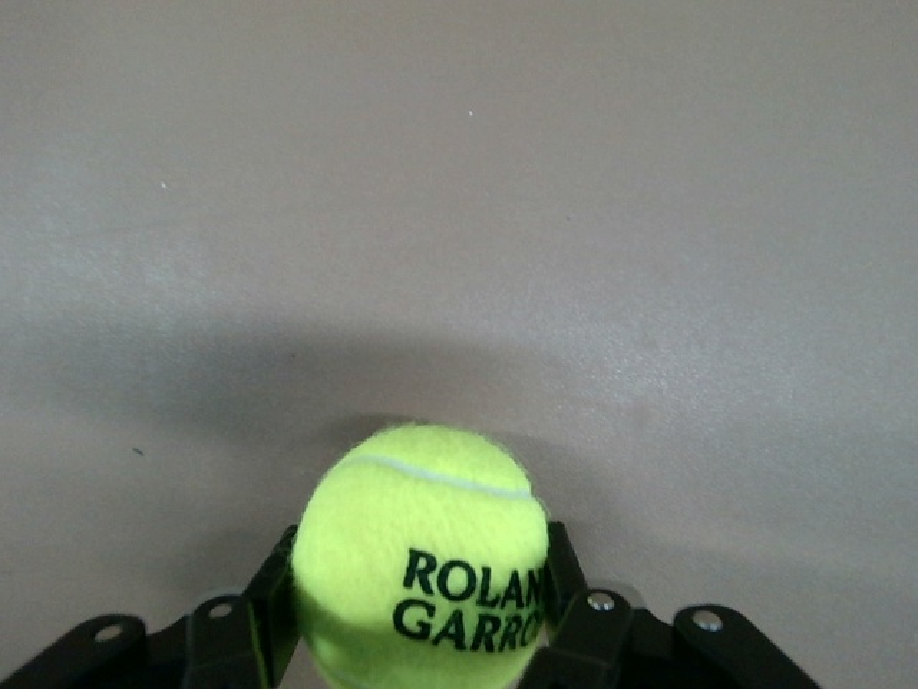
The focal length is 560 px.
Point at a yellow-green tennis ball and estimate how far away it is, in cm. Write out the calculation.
Pixel: (422, 544)
Edges: (291, 556), (545, 556)
Size in the image = 545 - 291 = 254 px
Real size ≈ 5.9 cm
Depth = focal length * real size / size in the image = 560 * 5.9 / 254 = 13.0 cm
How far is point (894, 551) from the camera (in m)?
0.169
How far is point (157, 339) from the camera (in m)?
0.181
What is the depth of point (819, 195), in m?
0.175
